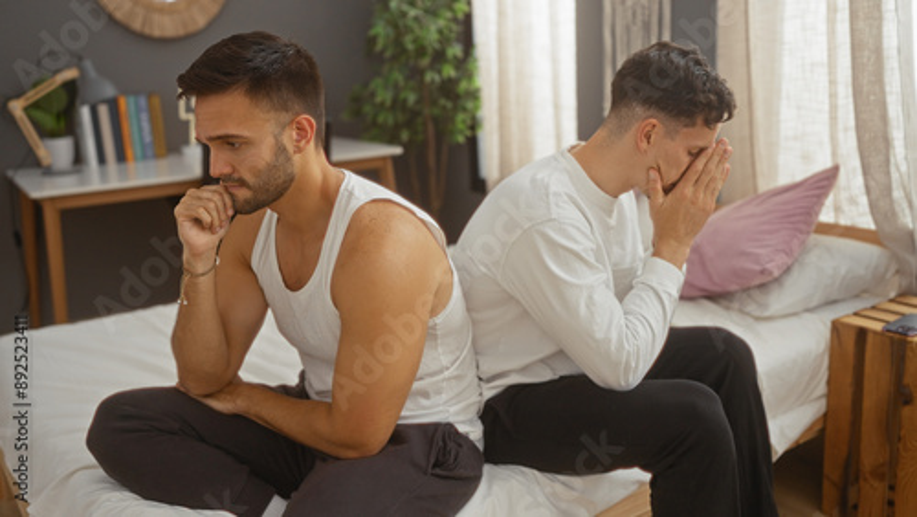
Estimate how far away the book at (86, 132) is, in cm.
307.4
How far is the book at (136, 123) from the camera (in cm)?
317.8
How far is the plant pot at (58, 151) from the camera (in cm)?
296.3
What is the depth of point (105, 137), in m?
3.115
